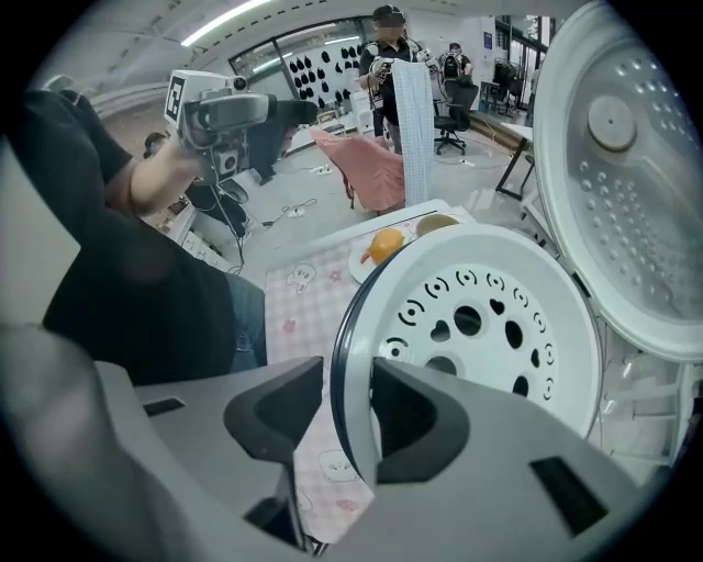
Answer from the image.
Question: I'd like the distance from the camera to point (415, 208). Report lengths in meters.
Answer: About 0.468 m.

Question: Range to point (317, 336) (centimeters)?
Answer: About 35.9 cm.

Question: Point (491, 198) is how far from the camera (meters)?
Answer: About 1.347 m.

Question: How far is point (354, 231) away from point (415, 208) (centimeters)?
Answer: About 20.4 cm.

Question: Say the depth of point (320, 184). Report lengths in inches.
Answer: About 84.6 in.

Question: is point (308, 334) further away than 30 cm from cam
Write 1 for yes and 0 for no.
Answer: 1

